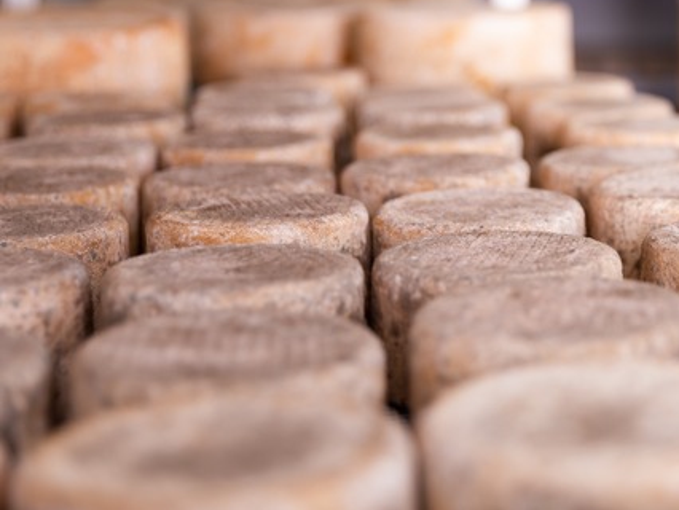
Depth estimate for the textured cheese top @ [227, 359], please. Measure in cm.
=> Approximately 88.0 cm.
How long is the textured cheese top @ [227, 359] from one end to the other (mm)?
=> Probably 127 mm.
